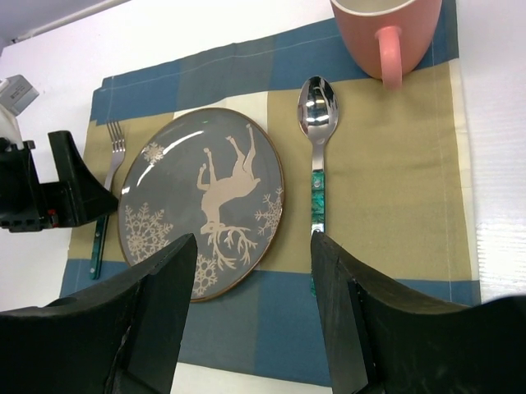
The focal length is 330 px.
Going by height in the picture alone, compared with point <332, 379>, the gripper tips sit higher.
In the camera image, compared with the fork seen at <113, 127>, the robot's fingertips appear lower.
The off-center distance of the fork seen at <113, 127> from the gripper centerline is 8 inches left.
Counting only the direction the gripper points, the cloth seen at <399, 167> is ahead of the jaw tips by 5 inches.
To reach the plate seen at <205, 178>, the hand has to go left.
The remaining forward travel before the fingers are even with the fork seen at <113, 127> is 12 inches.
